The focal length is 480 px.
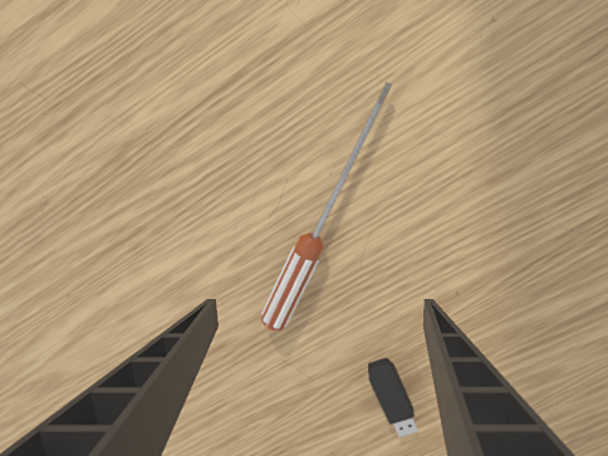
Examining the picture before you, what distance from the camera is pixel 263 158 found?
0.242 metres

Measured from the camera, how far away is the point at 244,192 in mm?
250

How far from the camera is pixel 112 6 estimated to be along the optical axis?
0.225 meters

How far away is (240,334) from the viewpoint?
28.2cm

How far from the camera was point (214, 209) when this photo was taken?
25.5 cm

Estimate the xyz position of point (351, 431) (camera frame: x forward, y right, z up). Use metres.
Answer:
(0.298, 0.029, -0.123)

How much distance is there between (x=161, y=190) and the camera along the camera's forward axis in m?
0.255

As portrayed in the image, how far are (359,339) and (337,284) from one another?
0.120 feet

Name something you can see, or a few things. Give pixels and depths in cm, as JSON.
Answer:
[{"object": "plug", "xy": [392, 396], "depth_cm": 27.4}, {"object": "screwdriver", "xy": [309, 245], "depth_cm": 24.1}]

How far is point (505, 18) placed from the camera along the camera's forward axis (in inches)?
7.95

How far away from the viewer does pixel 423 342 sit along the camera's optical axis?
268mm

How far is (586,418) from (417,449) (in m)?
0.101

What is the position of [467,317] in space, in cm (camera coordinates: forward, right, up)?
(25.9, 9.0, -4.9)

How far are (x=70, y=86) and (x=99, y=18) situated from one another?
0.036m
